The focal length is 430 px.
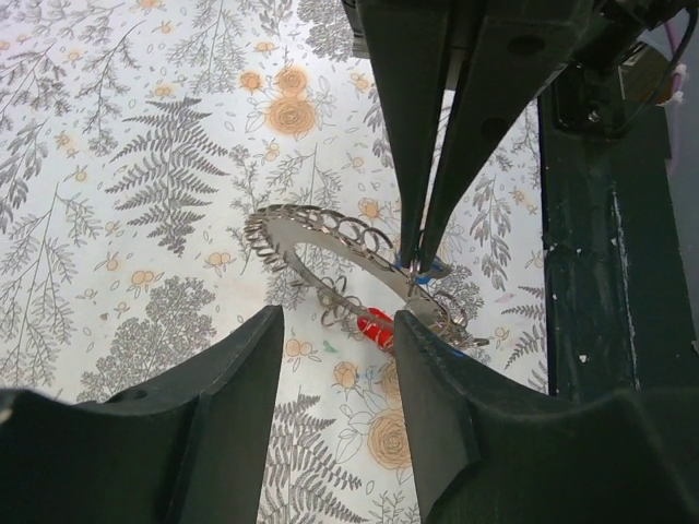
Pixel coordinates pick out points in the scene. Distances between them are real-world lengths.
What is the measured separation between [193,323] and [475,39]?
0.280 m

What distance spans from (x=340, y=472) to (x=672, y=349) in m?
0.282

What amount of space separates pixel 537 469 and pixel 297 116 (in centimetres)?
38.7

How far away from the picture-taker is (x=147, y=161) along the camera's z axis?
0.368 m

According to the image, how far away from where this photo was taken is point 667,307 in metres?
0.354

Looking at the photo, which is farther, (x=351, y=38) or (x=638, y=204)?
(x=351, y=38)

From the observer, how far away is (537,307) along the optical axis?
34.6cm

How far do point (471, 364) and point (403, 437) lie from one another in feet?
0.766

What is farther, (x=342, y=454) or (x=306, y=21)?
(x=306, y=21)

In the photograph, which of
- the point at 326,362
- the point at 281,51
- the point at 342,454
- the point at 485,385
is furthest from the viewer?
the point at 281,51

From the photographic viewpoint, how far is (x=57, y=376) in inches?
11.88

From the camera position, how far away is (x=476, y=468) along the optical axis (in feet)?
0.201

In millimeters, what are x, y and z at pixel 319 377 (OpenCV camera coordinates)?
(-16, 82, 315)

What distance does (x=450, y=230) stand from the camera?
36.5cm

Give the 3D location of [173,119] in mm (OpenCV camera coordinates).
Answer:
(-152, -132, 384)

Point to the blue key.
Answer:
[435, 265]

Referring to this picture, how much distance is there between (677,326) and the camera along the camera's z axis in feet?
1.144

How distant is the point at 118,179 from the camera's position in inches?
14.16
